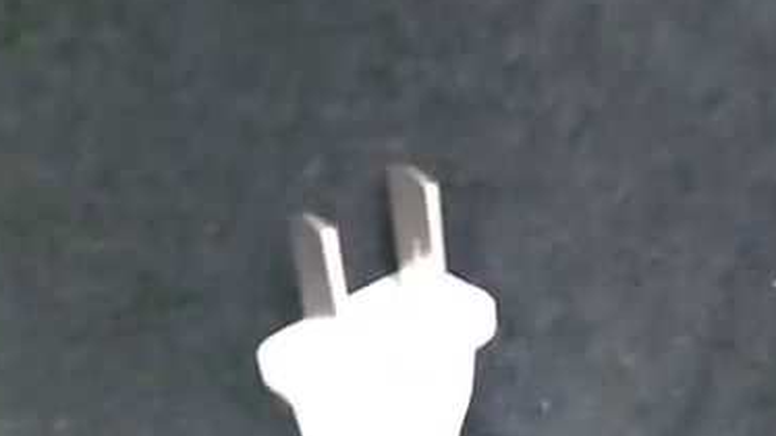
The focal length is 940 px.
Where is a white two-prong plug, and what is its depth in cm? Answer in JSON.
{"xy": [376, 374], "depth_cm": 10.4}
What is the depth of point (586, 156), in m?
0.099
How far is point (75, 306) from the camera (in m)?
0.109
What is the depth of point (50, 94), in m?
0.098
